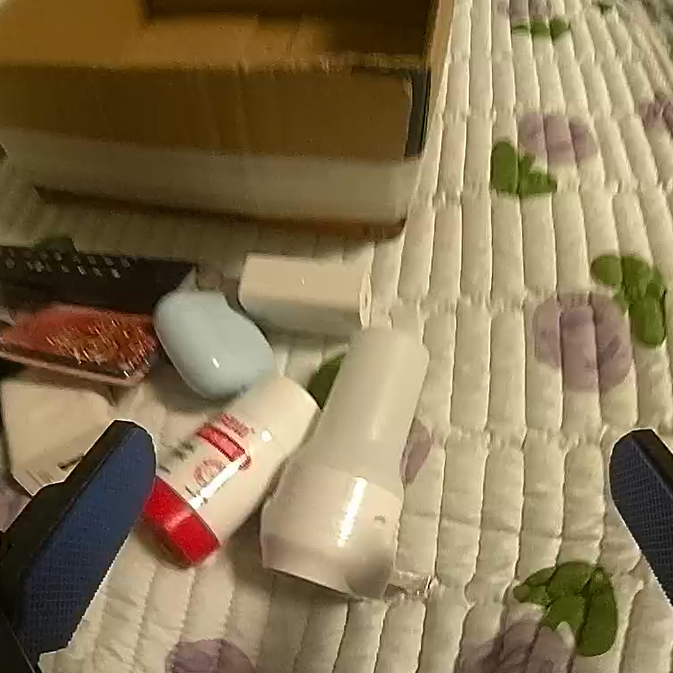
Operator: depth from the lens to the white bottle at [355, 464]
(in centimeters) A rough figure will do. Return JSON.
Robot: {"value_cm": 17}
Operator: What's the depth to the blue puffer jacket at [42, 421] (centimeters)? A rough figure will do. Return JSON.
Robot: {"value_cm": null}
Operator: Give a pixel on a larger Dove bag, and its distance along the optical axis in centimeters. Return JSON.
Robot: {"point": null, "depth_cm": null}
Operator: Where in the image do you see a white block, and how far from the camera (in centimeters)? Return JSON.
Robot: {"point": [306, 291], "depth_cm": 22}
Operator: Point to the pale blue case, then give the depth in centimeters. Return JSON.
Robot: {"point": [213, 344], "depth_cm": 21}
